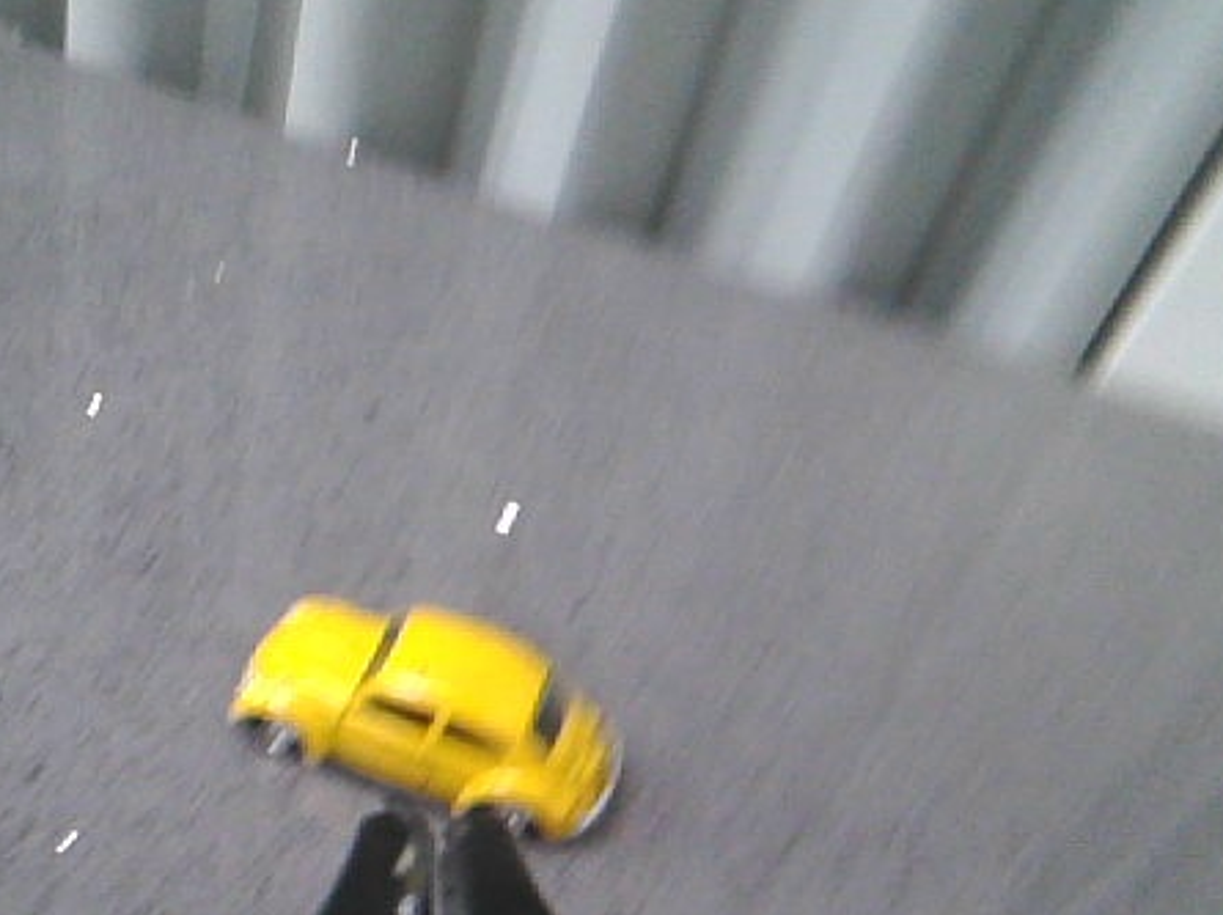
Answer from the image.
Hit the yellow beetle from its right side, as seen in the image: would it move toward the picture's middle?
No.
To push the yellow beetle off the nearer of the photo's left and right edges, which side of it do I poke, right or left?
Right.
